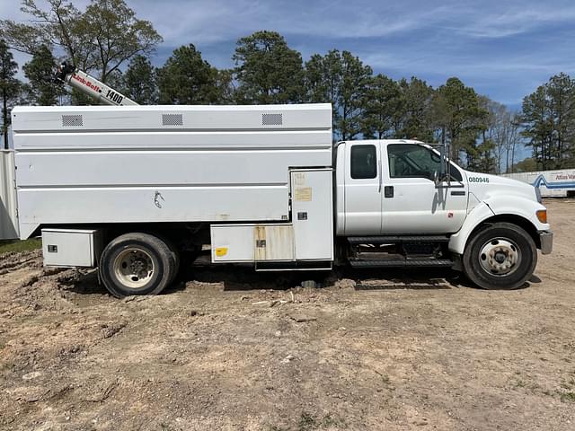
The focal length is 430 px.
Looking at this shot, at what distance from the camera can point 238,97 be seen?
36.7 metres

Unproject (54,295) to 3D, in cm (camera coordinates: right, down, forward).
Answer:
(-360, 124, 662)

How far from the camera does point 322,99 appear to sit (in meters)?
39.0

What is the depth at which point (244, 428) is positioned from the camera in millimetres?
3049

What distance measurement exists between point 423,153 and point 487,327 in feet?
9.31

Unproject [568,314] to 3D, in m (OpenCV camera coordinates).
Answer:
(3.58, 1.26, 5.46)

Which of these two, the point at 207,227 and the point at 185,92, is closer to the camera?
the point at 207,227

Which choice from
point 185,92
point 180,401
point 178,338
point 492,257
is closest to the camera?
point 180,401

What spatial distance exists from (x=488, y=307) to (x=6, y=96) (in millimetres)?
41843

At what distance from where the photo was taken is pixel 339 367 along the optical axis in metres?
4.00

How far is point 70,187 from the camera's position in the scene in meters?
6.15

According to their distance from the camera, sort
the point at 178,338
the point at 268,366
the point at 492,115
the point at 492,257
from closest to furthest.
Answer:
the point at 268,366
the point at 178,338
the point at 492,257
the point at 492,115

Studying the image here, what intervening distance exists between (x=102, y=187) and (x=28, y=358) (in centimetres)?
264

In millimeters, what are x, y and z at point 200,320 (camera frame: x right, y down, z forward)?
(-1093, 1320, 5402)

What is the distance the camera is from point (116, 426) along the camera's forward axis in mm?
3094

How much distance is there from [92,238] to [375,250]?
430 centimetres

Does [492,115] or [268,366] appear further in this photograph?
[492,115]

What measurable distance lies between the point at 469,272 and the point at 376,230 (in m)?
1.56

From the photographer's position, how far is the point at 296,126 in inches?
240

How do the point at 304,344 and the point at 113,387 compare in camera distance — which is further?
the point at 304,344

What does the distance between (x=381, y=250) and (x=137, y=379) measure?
4.27 m

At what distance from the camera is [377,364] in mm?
4070

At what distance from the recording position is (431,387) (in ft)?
11.9
